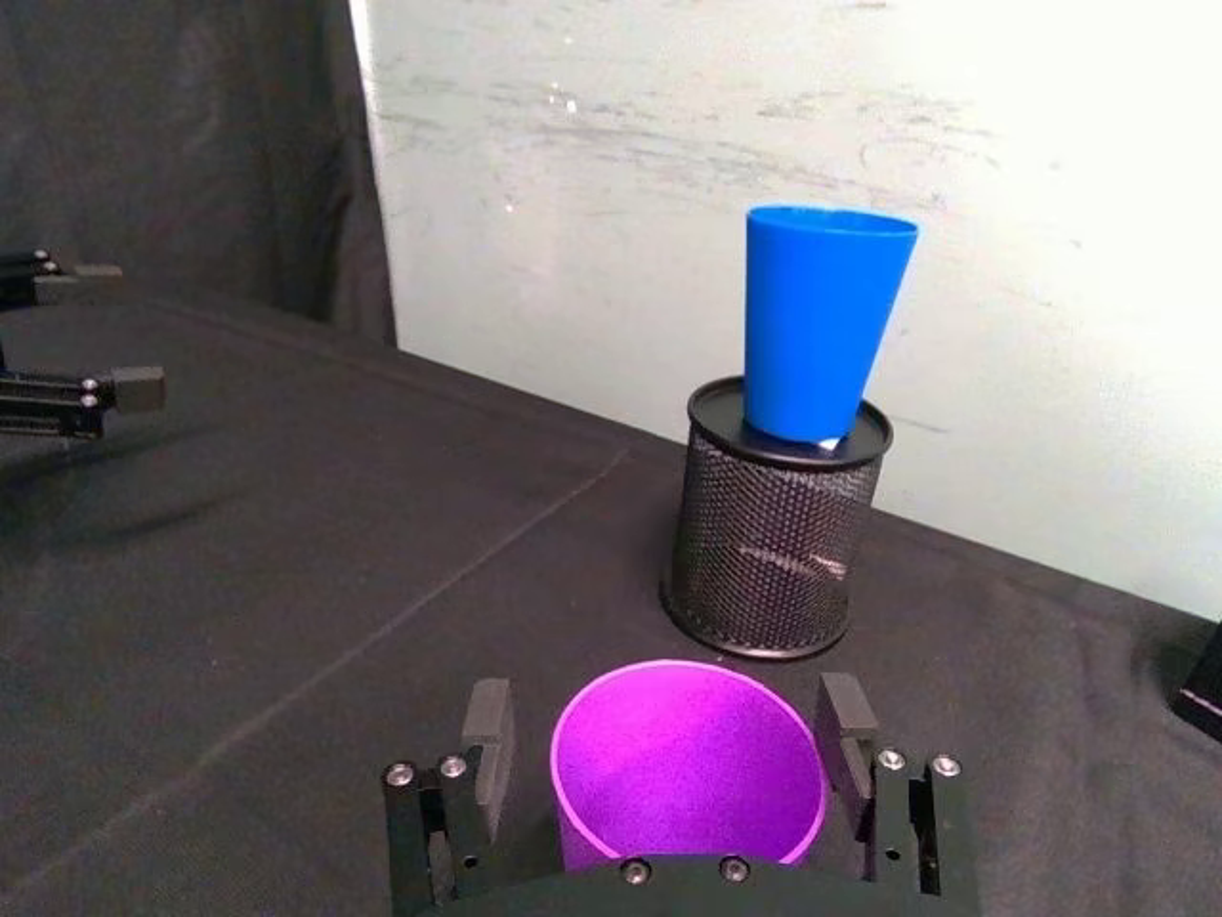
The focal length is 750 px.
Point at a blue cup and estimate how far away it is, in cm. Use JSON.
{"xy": [823, 316], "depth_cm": 26.5}
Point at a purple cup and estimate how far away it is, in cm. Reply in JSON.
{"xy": [690, 784], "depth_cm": 21.3}
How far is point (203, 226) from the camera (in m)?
0.796
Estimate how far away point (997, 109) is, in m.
0.558
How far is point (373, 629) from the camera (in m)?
0.320
